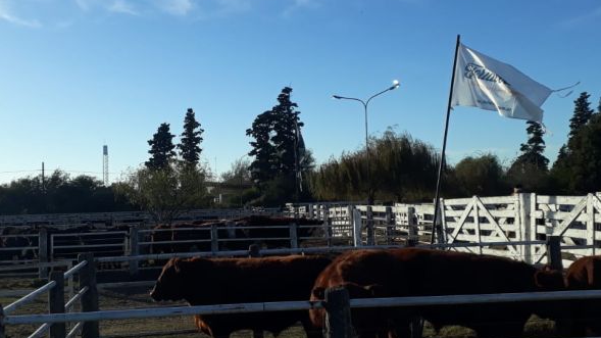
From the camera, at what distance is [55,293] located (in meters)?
6.17

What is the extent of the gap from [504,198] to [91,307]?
11.4 meters

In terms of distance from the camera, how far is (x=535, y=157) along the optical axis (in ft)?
258

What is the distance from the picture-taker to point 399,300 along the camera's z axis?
4.41m

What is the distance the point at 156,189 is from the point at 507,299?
1358 inches

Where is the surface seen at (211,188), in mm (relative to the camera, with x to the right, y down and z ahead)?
(-8179, 1785, 59878)

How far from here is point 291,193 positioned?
57.8 meters

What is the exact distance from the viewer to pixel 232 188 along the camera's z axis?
227ft

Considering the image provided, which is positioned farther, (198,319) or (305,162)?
(305,162)

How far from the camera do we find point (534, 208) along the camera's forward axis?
14.6 metres

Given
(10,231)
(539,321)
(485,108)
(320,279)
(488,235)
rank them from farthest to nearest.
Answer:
(10,231) → (488,235) → (485,108) → (539,321) → (320,279)

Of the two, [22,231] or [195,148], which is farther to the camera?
[195,148]

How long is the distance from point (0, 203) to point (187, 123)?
23.1m

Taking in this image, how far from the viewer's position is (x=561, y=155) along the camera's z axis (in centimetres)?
6880

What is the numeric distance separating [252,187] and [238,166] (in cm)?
1464

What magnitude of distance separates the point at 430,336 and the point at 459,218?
10.8 metres

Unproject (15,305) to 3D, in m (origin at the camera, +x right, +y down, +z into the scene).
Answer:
(-1.98, 0.95, 4.47)

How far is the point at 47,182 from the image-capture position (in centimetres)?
6122

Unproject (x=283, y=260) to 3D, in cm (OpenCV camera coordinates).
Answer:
(-20, 104, 742)

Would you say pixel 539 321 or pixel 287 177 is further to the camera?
pixel 287 177

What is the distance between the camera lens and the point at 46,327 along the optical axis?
19.1 ft

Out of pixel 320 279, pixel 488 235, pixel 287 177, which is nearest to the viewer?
pixel 320 279

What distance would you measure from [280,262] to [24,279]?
44.8 ft
